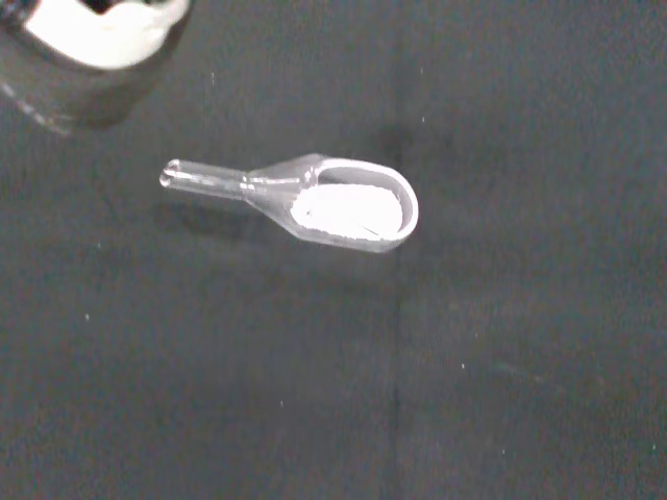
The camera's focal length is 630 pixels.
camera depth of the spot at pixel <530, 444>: 24.1cm
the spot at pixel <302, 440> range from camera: 23.4cm
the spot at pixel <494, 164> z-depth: 29.4cm
